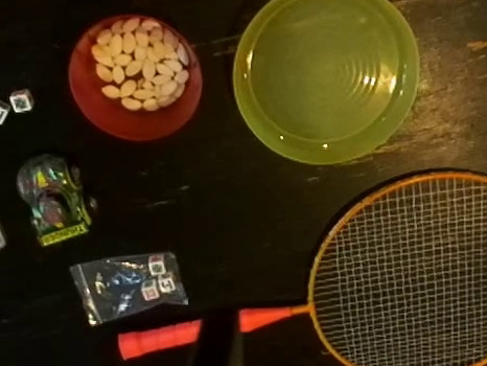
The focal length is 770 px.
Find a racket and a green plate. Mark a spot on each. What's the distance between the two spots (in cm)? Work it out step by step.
Racket: at (432, 268), depth ≈ 90.7 cm
Green plate: at (325, 59), depth ≈ 76.8 cm
Difference in the image plane ≈ 25.0 cm
Depth difference = 90.7 − 76.8 = 13.9 cm
Distance = √(difference in the image plane² + depth difference²) = √(25.0² + 13.9²) = 28.6 cm
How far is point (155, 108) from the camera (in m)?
0.763
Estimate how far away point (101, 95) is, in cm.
75.3
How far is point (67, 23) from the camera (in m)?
0.719
